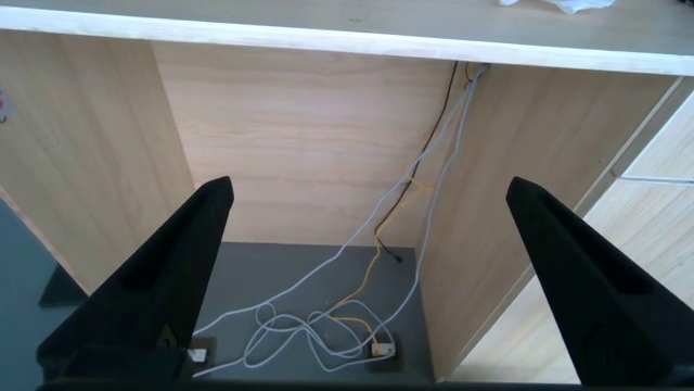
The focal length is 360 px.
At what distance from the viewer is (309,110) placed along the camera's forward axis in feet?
3.138

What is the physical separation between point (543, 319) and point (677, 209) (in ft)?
1.073

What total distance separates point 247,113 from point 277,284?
0.608 m

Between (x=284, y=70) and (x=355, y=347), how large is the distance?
2.778 feet

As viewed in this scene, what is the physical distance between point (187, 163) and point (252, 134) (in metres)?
0.228

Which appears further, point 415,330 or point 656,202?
point 415,330

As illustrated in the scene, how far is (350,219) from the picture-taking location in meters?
1.284

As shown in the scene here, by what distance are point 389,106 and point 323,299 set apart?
68.0 cm

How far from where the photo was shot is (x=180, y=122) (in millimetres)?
976

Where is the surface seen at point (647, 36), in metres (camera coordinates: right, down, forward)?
(0.260, -0.149, 0.311)

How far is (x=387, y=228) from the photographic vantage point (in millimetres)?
1307

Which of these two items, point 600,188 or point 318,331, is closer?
point 600,188

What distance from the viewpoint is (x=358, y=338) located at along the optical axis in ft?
3.838

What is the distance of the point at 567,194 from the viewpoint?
555mm

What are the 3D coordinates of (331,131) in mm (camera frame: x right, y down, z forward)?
(-46, -210, 1007)

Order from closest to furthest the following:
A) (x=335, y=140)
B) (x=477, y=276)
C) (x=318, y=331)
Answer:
(x=477, y=276) < (x=335, y=140) < (x=318, y=331)

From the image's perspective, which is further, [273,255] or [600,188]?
[273,255]

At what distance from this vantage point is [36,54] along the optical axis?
522 mm

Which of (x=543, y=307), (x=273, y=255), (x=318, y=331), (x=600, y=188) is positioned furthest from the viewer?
(x=273, y=255)

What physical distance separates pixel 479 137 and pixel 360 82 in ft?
1.056

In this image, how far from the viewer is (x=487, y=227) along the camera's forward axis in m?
0.807

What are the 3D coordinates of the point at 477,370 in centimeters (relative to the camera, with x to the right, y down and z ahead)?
(34.1, 42.9, 95.0)

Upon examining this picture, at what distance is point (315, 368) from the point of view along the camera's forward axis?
110.9 centimetres
